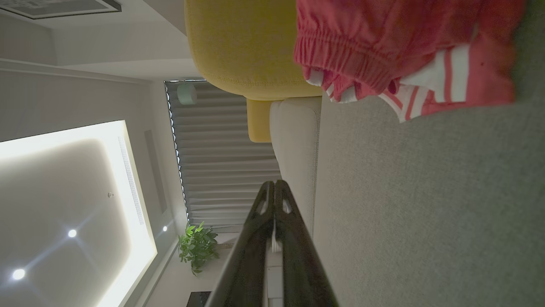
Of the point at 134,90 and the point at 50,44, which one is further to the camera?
the point at 134,90

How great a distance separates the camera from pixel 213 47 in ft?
1.566

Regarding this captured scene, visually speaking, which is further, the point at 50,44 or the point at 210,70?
the point at 50,44

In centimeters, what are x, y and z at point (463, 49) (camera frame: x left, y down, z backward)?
(-9.2, -5.8, -9.6)

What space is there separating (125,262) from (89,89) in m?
2.209

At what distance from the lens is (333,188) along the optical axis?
314 millimetres

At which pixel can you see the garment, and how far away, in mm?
(400, 47), 104 mm

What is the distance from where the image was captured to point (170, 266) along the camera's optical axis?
144.01 inches

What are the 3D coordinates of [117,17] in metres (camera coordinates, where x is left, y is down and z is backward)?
(1.138, -1.117, -1.469)

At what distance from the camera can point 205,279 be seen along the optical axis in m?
3.286

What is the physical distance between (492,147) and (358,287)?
0.683 feet

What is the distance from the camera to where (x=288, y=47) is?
18.74 inches

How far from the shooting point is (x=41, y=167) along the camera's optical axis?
169.6cm

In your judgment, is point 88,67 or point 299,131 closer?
point 299,131

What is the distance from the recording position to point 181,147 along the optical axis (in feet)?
12.851

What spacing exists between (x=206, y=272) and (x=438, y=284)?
3.845 meters

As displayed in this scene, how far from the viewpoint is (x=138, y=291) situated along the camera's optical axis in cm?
303.2

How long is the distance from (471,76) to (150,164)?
13.487 feet
